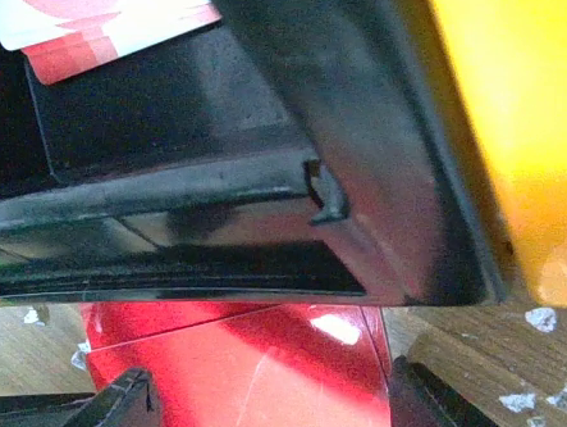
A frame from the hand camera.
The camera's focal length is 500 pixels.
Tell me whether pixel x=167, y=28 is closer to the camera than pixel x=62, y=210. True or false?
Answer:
false
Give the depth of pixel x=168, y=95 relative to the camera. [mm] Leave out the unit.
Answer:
109
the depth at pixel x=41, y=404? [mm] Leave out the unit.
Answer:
128
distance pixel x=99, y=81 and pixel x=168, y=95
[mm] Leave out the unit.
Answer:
21
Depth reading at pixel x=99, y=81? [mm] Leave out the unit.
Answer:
117
